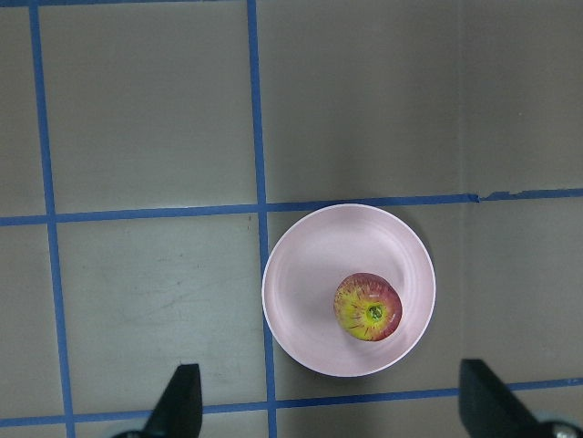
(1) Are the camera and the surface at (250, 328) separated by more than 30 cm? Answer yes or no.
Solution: Yes.
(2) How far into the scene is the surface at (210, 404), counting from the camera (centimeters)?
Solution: 51.1 cm.
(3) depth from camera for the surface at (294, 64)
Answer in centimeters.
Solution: 48.4 cm.
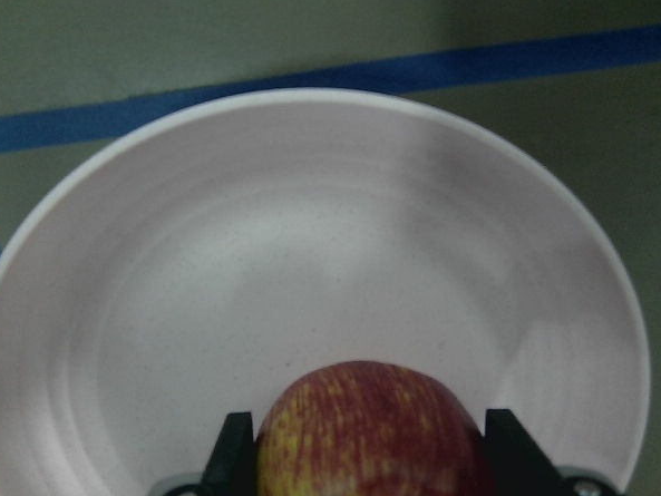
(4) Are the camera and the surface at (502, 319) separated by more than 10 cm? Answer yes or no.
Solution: Yes.
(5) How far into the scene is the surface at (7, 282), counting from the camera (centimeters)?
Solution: 13.5 cm.
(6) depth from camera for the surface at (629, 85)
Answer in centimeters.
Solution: 15.0 cm.
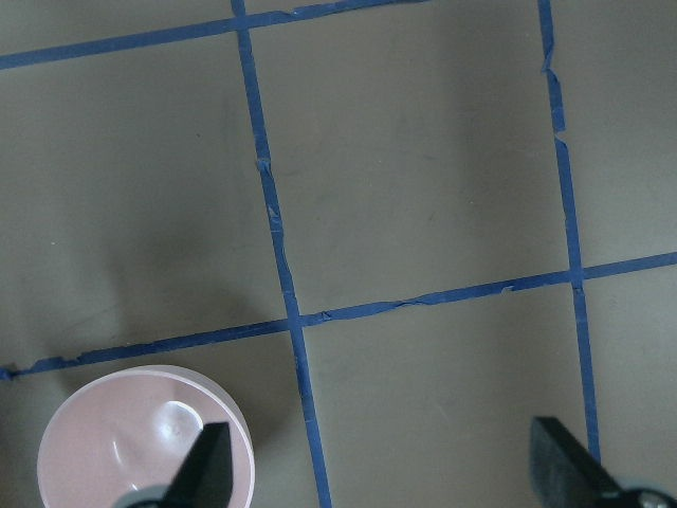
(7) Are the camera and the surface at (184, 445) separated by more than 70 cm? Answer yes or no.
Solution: No.
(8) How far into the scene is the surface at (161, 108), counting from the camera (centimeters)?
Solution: 37.7 cm.
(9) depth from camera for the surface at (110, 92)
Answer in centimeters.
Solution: 37.5 cm.
